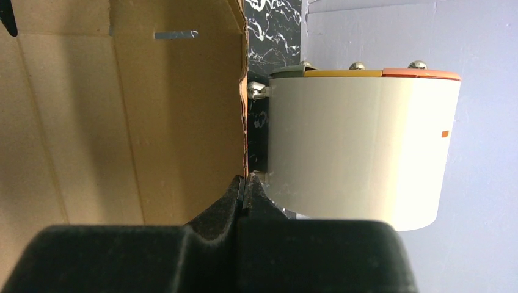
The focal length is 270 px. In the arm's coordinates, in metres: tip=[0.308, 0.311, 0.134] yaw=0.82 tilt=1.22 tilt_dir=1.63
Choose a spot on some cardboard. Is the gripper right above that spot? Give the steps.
Cardboard: at (123, 120)
Going straight down, the gripper lands at: (135, 166)
Offset right in the picture ≈ -0.005 m
Offset up in the picture ≈ 0.033 m
Picture right, in the arm's axes = (cos(yaw), sin(yaw)) = (cos(0.82), sin(0.82)) = (0.682, 0.731)
Picture up, in the arm's axes = (-sin(yaw), cos(yaw)) = (-0.731, 0.682)
Move = offset right × picture right + offset up × picture up = -0.005 × (0.682, 0.731) + 0.033 × (-0.731, 0.682) = (-0.028, 0.019) m
Target = tip + move = (0.308, 0.311) + (-0.028, 0.019) = (0.280, 0.330) m
Length of the move = √((-0.028)² + 0.019²) = 0.034 m
Lined up (within 0.02 m)? 0.034 ≥ 0.02, so no
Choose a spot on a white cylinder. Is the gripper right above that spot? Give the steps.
White cylinder: at (358, 140)
Going straight down, the gripper lands at: (135, 166)
Offset right in the picture ≈ 0.163 m
Offset up in the picture ≈ 0.011 m
Picture right, in the arm's axes = (cos(yaw), sin(yaw)) = (cos(0.82), sin(0.82)) = (0.682, 0.731)
Picture up, in the arm's axes = (-sin(yaw), cos(yaw)) = (-0.731, 0.682)
Move = offset right × picture right + offset up × picture up = 0.163 × (0.682, 0.731) + 0.011 × (-0.731, 0.682) = (0.103, 0.127) m
Target = tip + move = (0.308, 0.311) + (0.103, 0.127) = (0.411, 0.438) m
Length of the move = √(0.103² + 0.127²) = 0.164 m
Lined up (within 0.02 m)? 0.164 ≥ 0.02, so no
